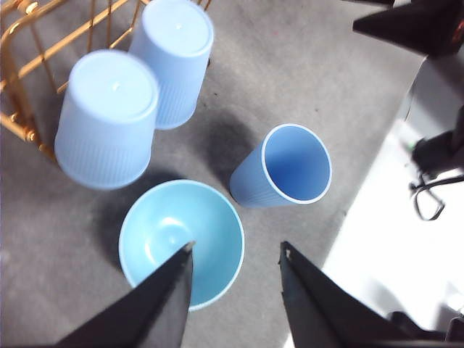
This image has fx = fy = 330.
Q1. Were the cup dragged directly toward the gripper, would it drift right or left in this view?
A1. left

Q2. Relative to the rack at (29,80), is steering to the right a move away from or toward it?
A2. away from

